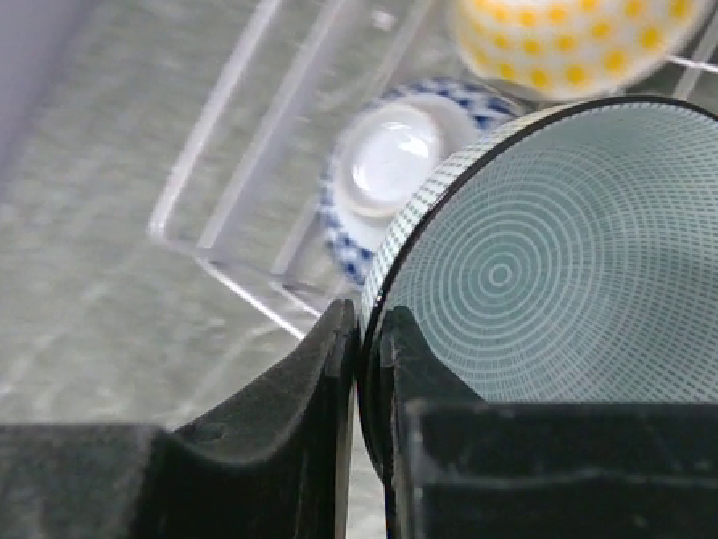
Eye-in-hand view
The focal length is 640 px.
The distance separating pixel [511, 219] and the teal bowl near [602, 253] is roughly 30 mm.
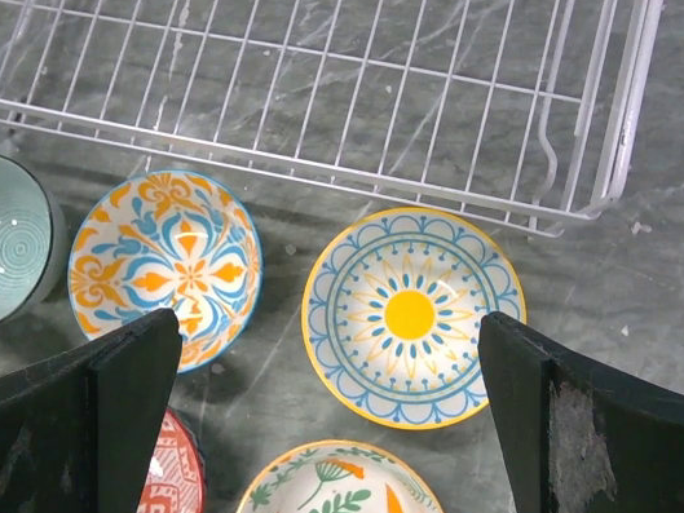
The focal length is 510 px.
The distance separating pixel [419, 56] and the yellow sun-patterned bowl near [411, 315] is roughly 182 mm.
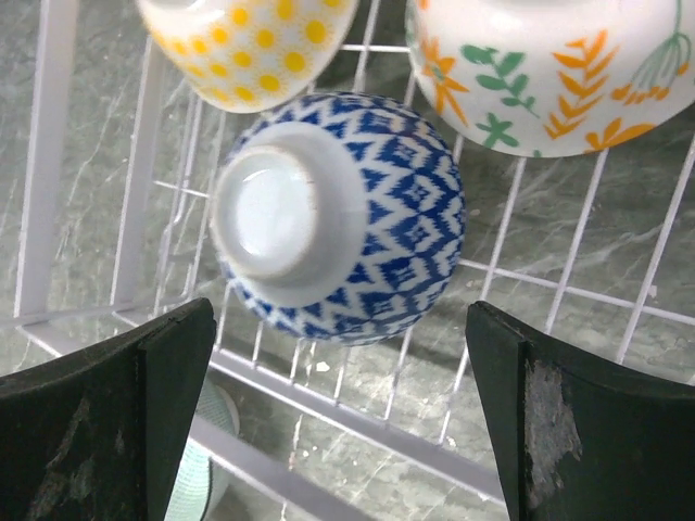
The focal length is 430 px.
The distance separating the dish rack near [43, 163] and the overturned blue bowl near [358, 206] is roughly 173 mm.
